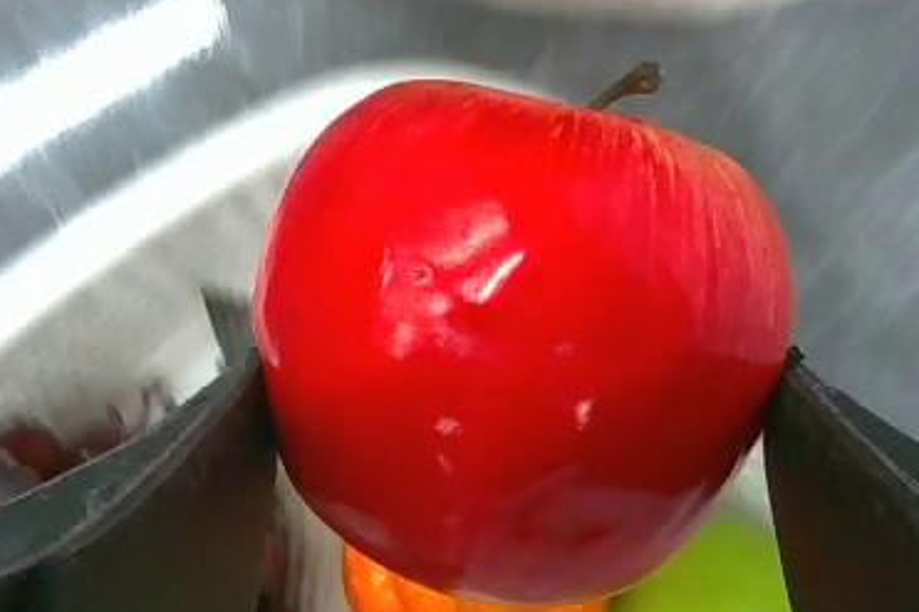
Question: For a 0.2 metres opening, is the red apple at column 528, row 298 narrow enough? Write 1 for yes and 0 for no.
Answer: 1

